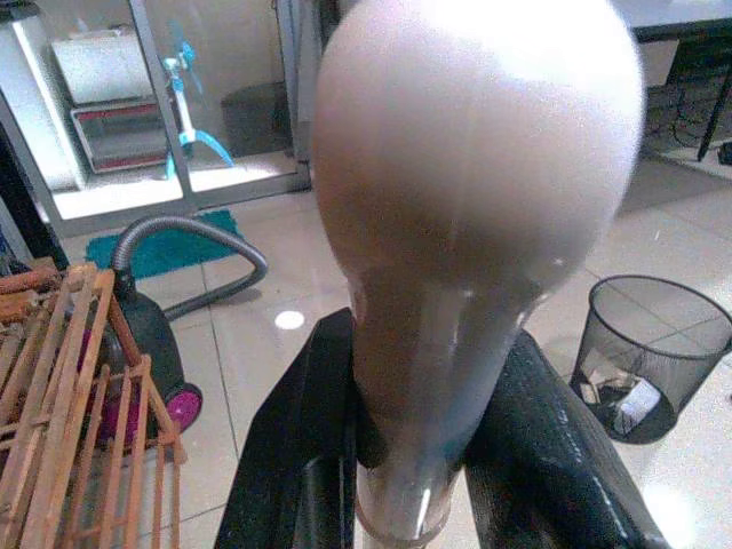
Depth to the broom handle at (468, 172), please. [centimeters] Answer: 4.9
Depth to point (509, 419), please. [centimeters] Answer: 6.1
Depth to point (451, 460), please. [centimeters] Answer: 7.0
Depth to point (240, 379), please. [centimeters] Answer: 102.0
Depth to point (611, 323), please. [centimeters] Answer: 96.4
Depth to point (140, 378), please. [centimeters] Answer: 73.7
